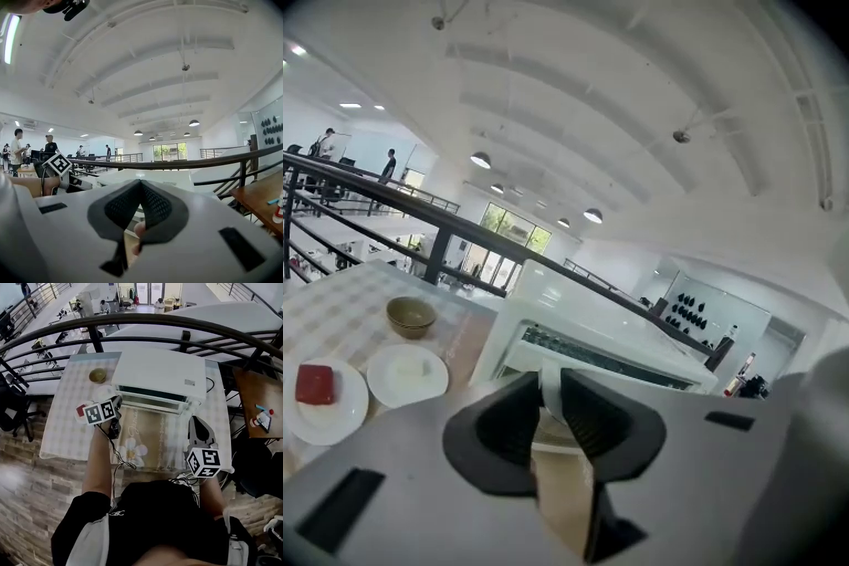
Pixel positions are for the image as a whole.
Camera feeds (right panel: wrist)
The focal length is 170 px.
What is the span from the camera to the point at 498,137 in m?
3.573

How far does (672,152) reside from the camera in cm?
229.8

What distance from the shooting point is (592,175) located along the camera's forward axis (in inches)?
164.32

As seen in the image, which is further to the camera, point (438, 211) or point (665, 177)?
point (665, 177)

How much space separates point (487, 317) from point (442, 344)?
22.9 cm

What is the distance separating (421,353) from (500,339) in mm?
279

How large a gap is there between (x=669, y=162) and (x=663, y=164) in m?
0.161

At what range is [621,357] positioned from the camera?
0.155 metres

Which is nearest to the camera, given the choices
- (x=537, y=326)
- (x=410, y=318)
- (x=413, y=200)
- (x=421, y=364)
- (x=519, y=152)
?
(x=537, y=326)

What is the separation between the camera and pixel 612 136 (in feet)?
8.668

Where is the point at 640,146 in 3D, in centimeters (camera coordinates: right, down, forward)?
(148.9, -258.3, 257.5)

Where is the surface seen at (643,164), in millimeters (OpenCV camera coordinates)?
(1715, -2487, 3021)

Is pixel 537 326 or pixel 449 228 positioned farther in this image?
pixel 449 228

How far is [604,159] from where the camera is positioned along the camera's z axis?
11.116 feet

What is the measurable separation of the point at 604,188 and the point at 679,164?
2.374m

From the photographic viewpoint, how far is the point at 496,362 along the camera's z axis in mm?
148

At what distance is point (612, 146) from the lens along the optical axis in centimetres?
291.7
